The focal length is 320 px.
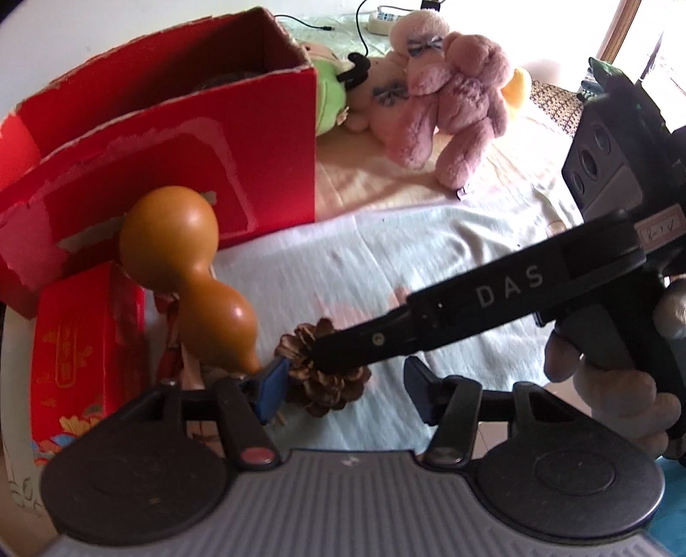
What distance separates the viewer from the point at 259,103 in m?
0.137

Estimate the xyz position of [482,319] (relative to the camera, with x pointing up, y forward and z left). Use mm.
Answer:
(-12, 99, -42)

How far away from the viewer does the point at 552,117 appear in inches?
25.94

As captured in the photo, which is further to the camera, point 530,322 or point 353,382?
point 530,322

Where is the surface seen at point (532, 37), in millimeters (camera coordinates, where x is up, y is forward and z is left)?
(805, 675, -581)

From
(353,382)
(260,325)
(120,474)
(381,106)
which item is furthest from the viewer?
(381,106)

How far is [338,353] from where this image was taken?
0.478 feet

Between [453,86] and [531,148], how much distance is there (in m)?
0.181

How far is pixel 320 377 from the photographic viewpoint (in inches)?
6.16

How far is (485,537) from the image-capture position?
36 mm

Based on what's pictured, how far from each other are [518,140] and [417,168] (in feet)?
0.634

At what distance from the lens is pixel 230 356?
0.136 m

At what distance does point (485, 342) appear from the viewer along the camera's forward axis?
0.678ft

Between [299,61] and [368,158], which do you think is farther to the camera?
[368,158]

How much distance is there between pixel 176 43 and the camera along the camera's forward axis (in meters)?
0.201

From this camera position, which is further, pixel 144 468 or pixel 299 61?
pixel 299 61

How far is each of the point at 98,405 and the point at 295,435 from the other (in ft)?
0.374

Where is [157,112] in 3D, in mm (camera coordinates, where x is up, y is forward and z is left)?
(81, 114, 93)

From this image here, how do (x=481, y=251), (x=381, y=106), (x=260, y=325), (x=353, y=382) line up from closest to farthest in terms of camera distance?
(x=353, y=382) < (x=260, y=325) < (x=481, y=251) < (x=381, y=106)

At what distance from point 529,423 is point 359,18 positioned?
2.598ft

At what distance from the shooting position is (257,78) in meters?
0.125

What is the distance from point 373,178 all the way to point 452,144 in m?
0.078

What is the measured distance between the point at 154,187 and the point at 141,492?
0.162 meters
